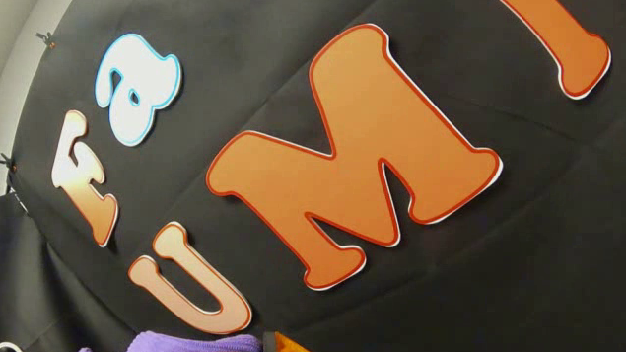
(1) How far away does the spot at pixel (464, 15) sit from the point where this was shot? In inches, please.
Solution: 14.2 in
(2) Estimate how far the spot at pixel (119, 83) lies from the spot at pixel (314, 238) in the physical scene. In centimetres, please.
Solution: 54.0 cm
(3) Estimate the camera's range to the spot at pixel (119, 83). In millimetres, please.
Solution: 560 mm
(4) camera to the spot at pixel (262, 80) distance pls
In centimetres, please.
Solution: 46.9 cm
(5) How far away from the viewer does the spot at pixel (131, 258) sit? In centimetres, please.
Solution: 64.0 cm
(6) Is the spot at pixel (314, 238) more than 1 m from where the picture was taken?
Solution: No
